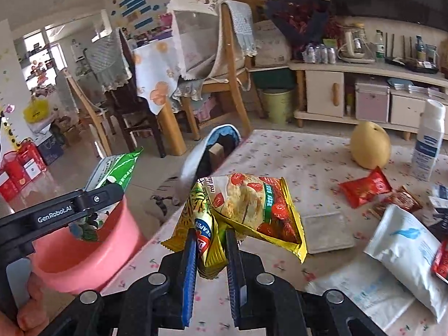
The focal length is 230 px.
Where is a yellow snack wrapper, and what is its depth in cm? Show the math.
Pixel: (256, 206)
Edge pixels: (173, 234), (297, 212)
Size in the image = sqrt((297 - 173)^2 + (234 - 212)^2) = 126 px
Physical size ≈ 7.4 cm
Distance = focal length * physical size / size in the image = 230 * 7.4 / 126 = 13.5 cm
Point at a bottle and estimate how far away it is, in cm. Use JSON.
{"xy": [380, 54], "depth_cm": 96.8}
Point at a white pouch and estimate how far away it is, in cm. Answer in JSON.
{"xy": [401, 243], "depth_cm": 16.5}
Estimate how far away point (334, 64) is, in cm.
104.0
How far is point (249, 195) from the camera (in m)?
0.13
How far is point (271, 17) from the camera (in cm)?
109.5
